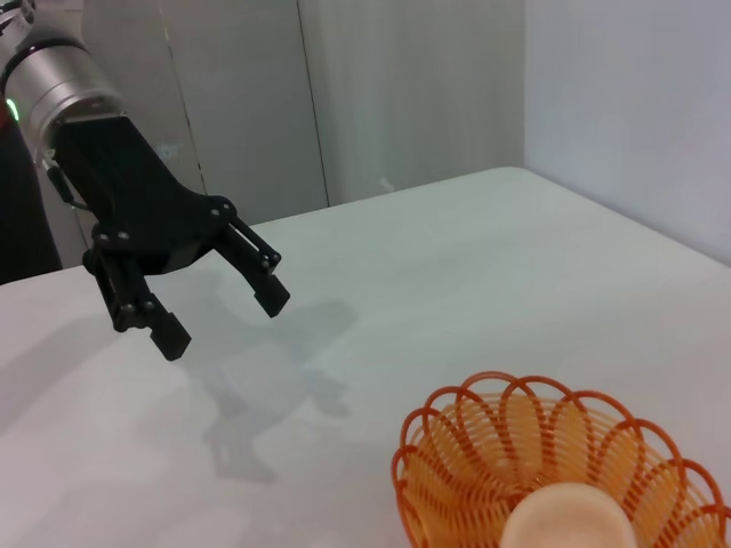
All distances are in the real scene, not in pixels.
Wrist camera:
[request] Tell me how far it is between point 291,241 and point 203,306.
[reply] Approx. 0.14 m.
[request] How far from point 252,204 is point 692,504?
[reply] Approx. 1.82 m.
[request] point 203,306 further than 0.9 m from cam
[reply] No.
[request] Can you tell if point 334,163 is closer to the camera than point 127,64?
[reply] No.
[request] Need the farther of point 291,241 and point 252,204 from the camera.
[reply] Point 252,204.
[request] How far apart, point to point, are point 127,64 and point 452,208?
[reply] Approx. 1.25 m.
